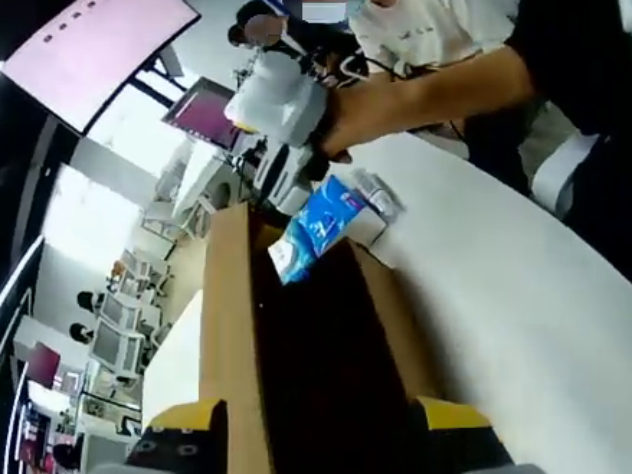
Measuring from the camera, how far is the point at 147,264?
428.6 centimetres

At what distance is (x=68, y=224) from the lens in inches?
151.43

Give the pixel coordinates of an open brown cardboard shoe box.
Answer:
(238, 353)

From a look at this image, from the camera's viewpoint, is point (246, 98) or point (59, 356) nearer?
point (246, 98)

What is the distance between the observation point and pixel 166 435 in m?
0.075

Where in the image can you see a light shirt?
(435, 7)

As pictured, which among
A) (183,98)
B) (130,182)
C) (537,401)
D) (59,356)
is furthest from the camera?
(130,182)

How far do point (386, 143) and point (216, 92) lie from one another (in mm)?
669

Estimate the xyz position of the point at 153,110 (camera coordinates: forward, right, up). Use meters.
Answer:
(3.580, -2.251, 1.842)

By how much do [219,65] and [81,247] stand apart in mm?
3691

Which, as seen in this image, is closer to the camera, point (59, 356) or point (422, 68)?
point (422, 68)

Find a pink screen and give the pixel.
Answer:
[104,36]

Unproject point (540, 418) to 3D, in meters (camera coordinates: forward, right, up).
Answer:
(0.165, 0.188, -0.142)

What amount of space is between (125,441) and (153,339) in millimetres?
1812

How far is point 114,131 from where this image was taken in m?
3.520

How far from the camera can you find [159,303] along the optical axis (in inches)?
164.92

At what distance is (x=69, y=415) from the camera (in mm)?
2584

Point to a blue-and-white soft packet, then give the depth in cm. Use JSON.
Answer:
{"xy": [317, 226], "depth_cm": 43.8}

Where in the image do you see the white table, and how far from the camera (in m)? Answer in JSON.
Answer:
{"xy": [550, 353], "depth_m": 0.189}

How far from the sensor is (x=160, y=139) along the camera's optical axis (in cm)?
379.7

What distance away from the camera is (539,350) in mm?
198

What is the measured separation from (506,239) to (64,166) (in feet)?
17.402
